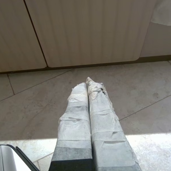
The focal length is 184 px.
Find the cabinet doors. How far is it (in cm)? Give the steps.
Pixel: (88, 28)
Edge pixels: (36, 30), (146, 30)
Apparent size = 146 - 36 = 110 px
True size ≈ 41.5 cm
Distance from the camera = focal length * true size / apparent size = 184 * 41.5 / 110 = 69.4 cm
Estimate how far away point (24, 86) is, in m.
0.90
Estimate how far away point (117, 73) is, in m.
0.87
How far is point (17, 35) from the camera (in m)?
0.70
